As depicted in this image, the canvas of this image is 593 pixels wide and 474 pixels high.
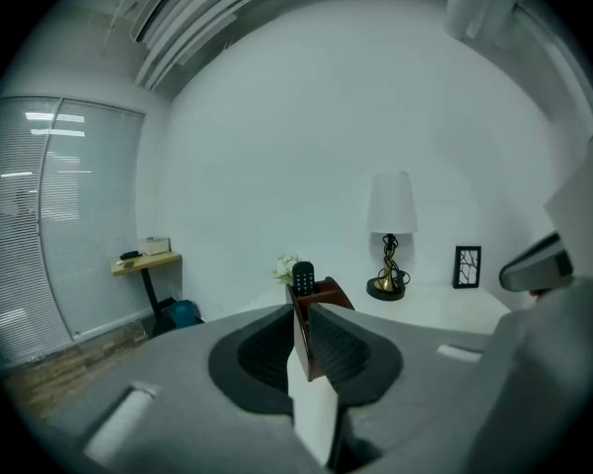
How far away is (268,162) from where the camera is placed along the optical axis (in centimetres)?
65.2

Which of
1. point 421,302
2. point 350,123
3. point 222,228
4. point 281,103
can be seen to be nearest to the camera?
point 421,302

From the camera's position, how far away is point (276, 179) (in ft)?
2.113

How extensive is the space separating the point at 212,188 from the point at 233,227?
320 mm

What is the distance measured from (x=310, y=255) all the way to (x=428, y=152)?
61.2cm

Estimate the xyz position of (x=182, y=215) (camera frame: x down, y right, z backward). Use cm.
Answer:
(-17.3, -95.4, -106.9)

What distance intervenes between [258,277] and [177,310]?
3.414 ft

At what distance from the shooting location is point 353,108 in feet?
1.482

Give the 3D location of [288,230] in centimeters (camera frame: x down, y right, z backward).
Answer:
(-2.8, -3.5, -65.2)

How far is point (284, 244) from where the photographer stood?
0.670 m

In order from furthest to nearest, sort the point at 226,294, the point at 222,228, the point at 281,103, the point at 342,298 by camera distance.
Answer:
the point at 226,294 → the point at 222,228 → the point at 281,103 → the point at 342,298

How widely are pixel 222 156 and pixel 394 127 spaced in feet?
2.971

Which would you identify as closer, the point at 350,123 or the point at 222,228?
the point at 350,123

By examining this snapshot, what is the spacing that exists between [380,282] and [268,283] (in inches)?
21.02

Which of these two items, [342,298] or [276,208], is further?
[276,208]

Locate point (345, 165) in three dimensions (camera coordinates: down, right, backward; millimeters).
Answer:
(-273, 184, -509)

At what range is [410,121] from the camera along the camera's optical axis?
1.226 feet

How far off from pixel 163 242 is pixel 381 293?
1.825 meters

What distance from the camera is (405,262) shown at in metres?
0.464

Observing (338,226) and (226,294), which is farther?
(226,294)

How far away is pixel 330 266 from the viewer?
59.3 centimetres

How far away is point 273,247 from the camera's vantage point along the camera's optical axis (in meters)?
0.698

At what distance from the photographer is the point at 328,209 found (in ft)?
1.844
